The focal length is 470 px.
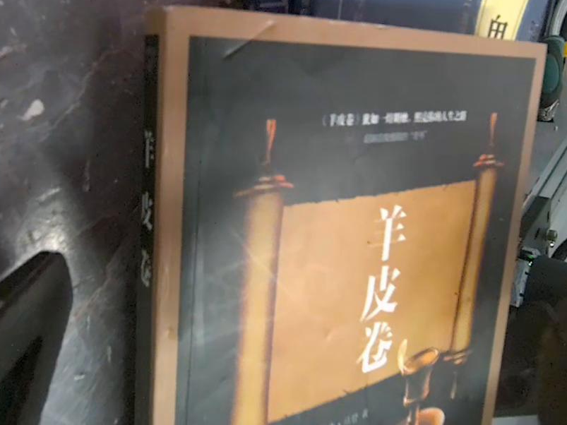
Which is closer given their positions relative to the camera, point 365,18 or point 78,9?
point 78,9

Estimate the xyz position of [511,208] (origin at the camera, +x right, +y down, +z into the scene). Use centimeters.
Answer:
(8.1, -0.3, 19.9)

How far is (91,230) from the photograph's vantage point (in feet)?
0.398

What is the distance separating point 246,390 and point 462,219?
94 mm

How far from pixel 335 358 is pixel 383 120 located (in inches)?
2.63

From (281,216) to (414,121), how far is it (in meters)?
0.053

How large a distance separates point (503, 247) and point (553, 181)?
0.381 metres

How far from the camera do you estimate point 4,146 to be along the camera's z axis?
0.098 meters

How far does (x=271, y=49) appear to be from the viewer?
10.8 centimetres

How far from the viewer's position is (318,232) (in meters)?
0.135

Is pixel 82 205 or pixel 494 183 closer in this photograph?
pixel 82 205

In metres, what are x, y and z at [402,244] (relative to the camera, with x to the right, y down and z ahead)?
(0.035, 0.008, 0.162)

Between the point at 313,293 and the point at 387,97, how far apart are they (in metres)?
0.055

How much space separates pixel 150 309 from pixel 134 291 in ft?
0.102

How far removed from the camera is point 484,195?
0.184 meters

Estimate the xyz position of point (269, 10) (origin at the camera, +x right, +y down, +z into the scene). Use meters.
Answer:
(-0.004, -0.054, 0.131)

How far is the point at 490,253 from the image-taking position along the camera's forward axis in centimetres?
19.8

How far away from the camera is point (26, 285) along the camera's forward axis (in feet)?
0.256

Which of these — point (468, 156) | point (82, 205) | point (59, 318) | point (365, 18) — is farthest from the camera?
point (468, 156)

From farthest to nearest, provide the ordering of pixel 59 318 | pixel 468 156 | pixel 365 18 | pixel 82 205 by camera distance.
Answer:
pixel 468 156, pixel 365 18, pixel 82 205, pixel 59 318

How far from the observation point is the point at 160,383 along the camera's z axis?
114 millimetres

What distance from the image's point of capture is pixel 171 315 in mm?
111

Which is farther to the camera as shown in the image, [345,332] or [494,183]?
[494,183]
